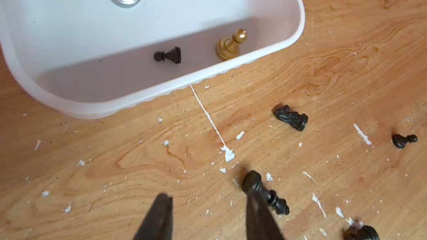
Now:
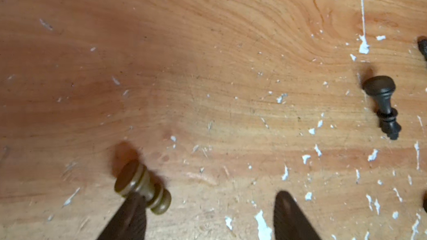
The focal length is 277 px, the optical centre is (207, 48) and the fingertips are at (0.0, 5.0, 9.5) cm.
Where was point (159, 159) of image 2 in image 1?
out of view
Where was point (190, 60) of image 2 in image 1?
out of view
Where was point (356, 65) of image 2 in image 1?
[229, 174]
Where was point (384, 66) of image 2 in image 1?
[254, 155]
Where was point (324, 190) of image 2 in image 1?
out of view
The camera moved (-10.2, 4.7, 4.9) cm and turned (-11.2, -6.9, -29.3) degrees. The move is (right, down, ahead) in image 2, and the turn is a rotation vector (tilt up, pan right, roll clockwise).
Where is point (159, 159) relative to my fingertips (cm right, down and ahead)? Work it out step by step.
Match in image 1: out of view, so can't triangulate
Estimated depth ≈ 14.3 cm
Right of the camera ≈ -2.5 cm
Down from the camera ≈ 5.4 cm
From the fingertips = (right, down, depth) − fingertips = (-2.5, 5.4, 14.3) − (0.0, 5.0, 9.5) = (-2.5, 0.4, 4.8) cm
Would the fingertips close on that exact spot? no
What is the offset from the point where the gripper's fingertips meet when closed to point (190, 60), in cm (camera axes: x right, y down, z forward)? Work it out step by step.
Match in image 1: out of view, so can't triangulate
Estimated depth ≈ 15.3 cm
Right of the camera = (x − centre x) × depth / focal length = (190 − 207) × 15.3 / 277 = -0.9 cm
Down from the camera = (y − centre y) × depth / focal length = (60 − 48) × 15.3 / 277 = 0.7 cm
From the fingertips = (right, down, depth) − fingertips = (-0.9, 0.7, 15.3) − (0.0, 5.0, 9.5) = (-0.9, -4.3, 5.8) cm
Would the fingertips close on that exact spot? no
